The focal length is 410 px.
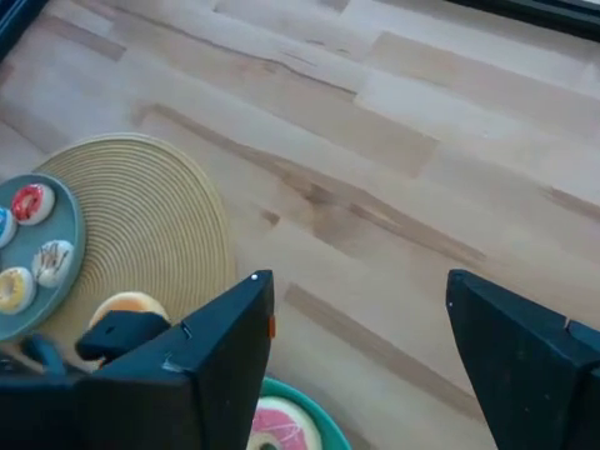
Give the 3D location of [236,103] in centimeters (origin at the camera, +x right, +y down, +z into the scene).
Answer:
(-6.8, -13.3, 44.9)

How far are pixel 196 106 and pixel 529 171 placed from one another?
34.8 cm

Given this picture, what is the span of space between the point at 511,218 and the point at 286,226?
19.5 cm

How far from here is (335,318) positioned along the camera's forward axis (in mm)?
342

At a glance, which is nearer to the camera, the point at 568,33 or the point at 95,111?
the point at 568,33

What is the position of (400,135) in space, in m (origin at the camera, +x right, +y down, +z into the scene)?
(0.093, -0.083, 0.370)

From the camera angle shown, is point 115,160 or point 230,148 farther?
point 115,160

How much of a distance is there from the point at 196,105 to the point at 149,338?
0.281 m

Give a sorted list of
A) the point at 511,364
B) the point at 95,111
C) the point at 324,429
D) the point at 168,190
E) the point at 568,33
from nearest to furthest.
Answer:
1. the point at 511,364
2. the point at 324,429
3. the point at 568,33
4. the point at 168,190
5. the point at 95,111

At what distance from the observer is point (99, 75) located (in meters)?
0.539

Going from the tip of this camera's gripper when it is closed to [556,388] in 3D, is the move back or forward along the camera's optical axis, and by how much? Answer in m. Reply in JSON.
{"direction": "back", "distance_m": 0.046}

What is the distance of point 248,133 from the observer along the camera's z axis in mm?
431

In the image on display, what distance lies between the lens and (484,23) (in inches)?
14.65

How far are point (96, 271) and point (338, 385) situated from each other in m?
0.281

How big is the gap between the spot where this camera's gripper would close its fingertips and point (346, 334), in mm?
239

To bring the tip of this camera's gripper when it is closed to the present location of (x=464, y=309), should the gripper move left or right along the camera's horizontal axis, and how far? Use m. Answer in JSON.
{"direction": "right", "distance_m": 0.020}

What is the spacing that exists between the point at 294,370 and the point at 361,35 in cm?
33.5

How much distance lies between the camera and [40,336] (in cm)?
42.1

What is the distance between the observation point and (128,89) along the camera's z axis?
514mm

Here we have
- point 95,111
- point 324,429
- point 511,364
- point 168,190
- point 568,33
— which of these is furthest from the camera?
point 95,111

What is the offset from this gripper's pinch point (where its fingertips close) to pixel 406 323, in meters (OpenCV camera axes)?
(0.067, 0.060, 0.212)

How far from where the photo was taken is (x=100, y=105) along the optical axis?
521 mm

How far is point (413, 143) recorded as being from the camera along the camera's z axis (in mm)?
363

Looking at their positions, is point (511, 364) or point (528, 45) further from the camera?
point (528, 45)

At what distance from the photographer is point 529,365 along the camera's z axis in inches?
2.72

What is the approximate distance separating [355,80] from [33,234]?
1.309 feet

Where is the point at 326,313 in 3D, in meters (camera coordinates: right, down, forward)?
(0.023, 0.075, 0.346)
